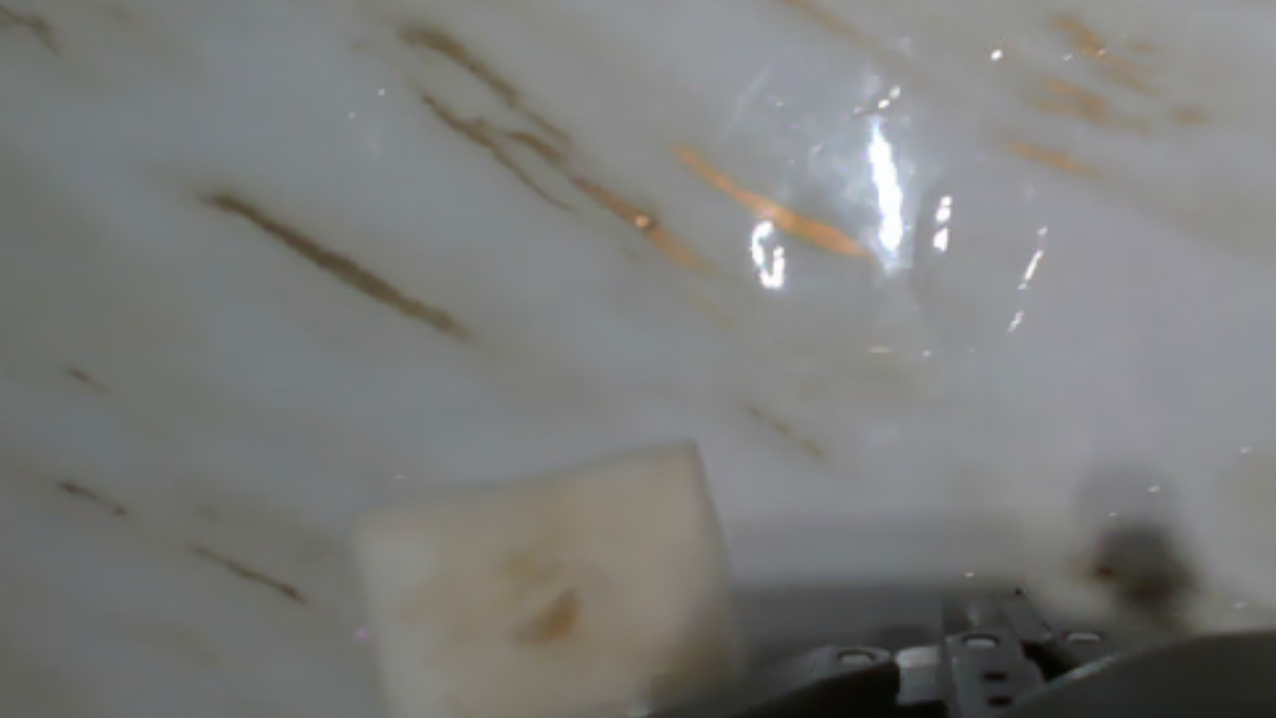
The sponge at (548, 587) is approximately 65 mm in width.
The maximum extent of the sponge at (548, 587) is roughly 99 mm.
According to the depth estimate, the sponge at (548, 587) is 329 mm from the camera.
